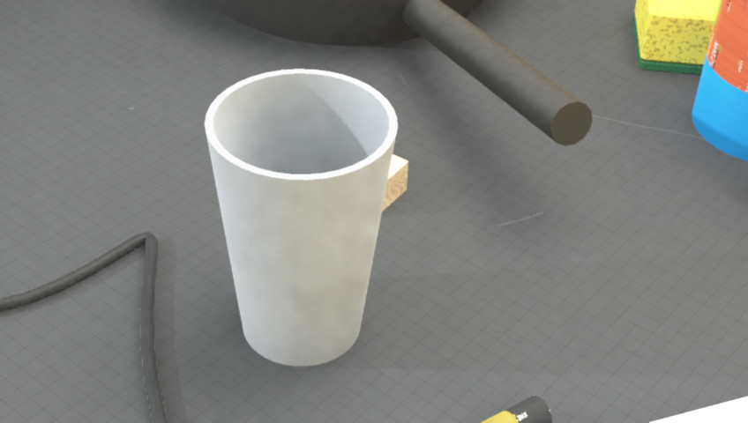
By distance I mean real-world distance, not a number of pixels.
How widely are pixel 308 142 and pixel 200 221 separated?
10.2 cm

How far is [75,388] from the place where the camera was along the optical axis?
50.7 centimetres

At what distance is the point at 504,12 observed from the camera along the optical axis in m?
0.763

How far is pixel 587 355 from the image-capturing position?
0.532m

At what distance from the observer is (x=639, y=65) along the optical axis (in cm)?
71.5

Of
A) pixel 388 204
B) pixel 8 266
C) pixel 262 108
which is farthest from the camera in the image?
pixel 388 204

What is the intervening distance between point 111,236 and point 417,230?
0.147 m

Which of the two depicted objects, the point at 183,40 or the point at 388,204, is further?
the point at 183,40

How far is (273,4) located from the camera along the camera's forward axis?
696mm

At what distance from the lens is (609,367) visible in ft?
1.730

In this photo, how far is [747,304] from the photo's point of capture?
0.562m

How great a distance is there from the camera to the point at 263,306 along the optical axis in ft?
1.637

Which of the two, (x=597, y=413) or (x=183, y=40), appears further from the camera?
(x=183, y=40)

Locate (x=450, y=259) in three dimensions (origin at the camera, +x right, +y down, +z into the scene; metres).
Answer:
(0.036, 0.023, 0.578)

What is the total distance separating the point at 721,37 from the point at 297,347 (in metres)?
0.285

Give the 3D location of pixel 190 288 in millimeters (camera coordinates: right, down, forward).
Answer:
(-84, 35, 556)

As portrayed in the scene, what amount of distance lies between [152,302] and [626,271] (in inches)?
8.72
